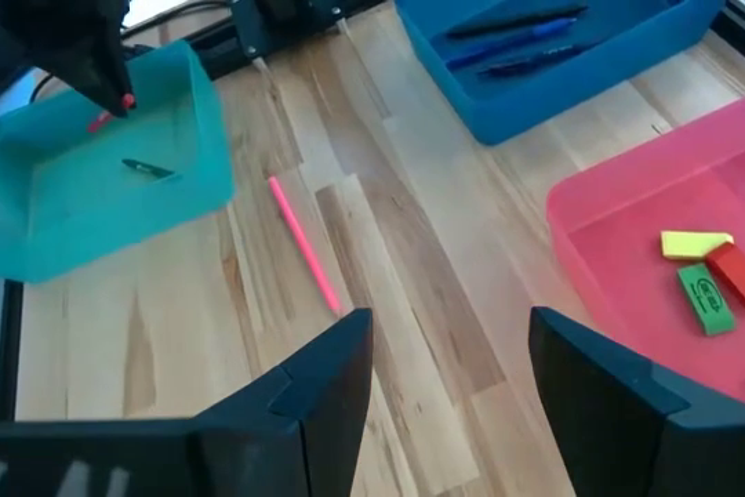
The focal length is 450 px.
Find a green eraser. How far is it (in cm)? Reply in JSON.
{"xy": [704, 294], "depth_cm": 31.1}
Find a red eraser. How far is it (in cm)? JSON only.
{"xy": [729, 262], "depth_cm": 31.2}
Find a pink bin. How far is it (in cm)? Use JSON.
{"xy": [741, 174], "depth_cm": 35.2}
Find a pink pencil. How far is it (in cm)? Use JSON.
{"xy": [290, 218], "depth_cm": 42.2}
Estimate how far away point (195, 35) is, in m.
0.552
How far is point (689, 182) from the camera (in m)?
0.358
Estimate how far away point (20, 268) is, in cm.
43.3
